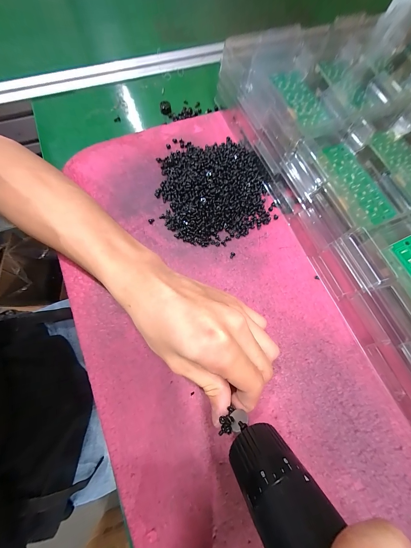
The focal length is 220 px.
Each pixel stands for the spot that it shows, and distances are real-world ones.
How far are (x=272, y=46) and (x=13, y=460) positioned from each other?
0.59 m

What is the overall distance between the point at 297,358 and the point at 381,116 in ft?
0.94

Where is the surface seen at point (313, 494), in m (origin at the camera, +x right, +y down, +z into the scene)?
(0.048, 0.098, 0.099)

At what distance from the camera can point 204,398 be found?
0.645 ft

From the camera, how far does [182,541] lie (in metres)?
0.17

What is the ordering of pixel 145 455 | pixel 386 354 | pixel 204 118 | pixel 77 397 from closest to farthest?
pixel 145 455, pixel 386 354, pixel 204 118, pixel 77 397

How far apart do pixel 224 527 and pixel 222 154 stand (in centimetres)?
34.4

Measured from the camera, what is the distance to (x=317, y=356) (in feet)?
0.70

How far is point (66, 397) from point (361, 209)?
47.6 cm

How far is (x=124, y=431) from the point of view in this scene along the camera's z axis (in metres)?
0.19

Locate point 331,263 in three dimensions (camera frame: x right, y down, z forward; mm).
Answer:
(134, -11, 236)

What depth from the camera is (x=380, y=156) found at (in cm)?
23.6

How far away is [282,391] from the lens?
203mm

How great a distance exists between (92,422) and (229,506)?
0.28 m

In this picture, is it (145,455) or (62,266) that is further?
(62,266)

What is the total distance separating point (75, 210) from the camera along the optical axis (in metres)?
0.19

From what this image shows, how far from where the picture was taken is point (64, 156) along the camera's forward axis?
28.8cm

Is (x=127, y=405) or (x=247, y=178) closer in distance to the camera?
(x=127, y=405)

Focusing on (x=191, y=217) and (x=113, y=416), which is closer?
(x=113, y=416)

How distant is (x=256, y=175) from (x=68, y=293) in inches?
9.46

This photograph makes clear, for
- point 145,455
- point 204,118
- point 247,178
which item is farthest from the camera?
point 204,118

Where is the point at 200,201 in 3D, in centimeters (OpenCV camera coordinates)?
(-0.6, -7.8, 24.1)

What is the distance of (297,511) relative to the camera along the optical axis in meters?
0.10
